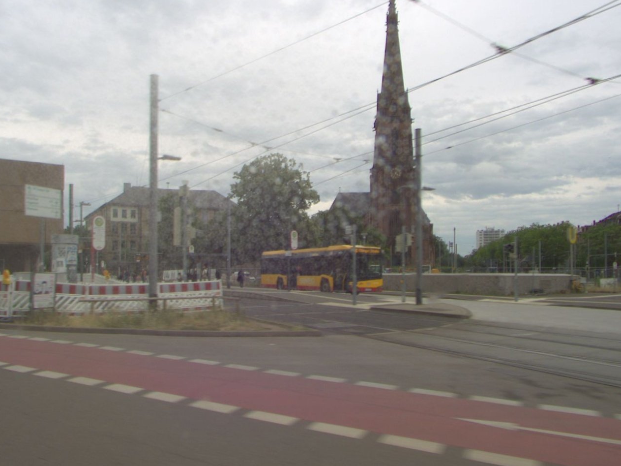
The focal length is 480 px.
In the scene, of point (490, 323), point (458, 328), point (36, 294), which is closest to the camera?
point (36, 294)

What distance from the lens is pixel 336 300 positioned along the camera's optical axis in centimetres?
2441

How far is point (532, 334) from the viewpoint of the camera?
41.1ft

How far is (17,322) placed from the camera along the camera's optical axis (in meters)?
11.2

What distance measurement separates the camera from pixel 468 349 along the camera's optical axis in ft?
31.8

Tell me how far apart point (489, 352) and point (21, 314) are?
11.2 meters

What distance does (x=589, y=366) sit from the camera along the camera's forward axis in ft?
27.0

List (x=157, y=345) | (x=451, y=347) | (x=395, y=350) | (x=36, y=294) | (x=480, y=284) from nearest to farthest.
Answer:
1. (x=157, y=345)
2. (x=395, y=350)
3. (x=451, y=347)
4. (x=36, y=294)
5. (x=480, y=284)

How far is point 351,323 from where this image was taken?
48.1 feet

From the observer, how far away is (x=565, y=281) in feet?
116

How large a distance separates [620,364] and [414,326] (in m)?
5.88

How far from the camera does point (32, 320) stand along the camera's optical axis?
11.3 m

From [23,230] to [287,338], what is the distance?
23.3m

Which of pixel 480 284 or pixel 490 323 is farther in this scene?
pixel 480 284

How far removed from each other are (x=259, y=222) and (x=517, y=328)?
6747 cm

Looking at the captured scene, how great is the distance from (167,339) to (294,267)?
25747 mm

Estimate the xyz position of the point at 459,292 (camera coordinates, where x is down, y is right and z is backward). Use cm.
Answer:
(400, 1021, -3468)

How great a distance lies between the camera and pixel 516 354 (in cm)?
925

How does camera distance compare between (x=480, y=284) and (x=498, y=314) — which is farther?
(x=480, y=284)

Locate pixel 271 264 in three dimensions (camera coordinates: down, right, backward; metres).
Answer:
(2.43, -3.16, -37.94)

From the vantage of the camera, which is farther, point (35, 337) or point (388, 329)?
point (388, 329)

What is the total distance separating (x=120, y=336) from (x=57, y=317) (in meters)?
3.13

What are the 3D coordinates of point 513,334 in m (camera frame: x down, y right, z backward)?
(2.42, 4.93, -12.38)
